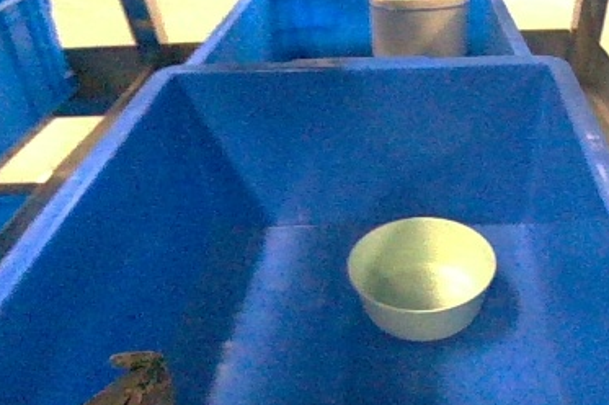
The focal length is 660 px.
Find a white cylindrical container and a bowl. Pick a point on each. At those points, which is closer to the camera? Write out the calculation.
White cylindrical container: pixel (418, 12), depth ≈ 84.6 cm
Bowl: pixel (420, 278), depth ≈ 59.1 cm
Depths: 59.1 < 84.6
Answer: bowl
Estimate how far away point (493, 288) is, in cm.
58.2
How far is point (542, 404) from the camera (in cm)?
48.1
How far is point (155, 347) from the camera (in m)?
0.515
